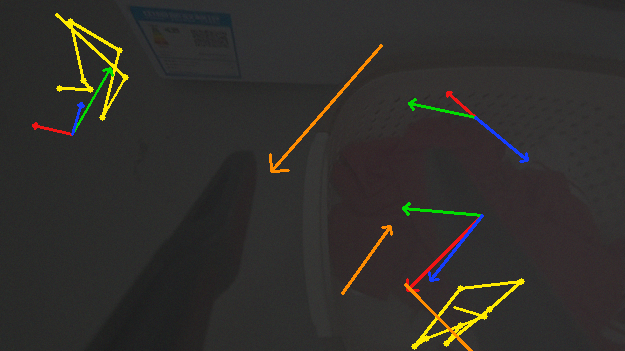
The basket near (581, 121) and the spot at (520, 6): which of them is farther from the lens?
the basket near (581, 121)
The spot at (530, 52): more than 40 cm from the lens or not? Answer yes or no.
no
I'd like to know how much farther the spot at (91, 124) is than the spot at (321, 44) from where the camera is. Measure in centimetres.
around 9.3 cm
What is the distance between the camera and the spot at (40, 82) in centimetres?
around 44.5 cm
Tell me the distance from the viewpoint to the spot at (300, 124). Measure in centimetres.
around 43.8 cm
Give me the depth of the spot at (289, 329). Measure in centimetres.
around 39.5 cm
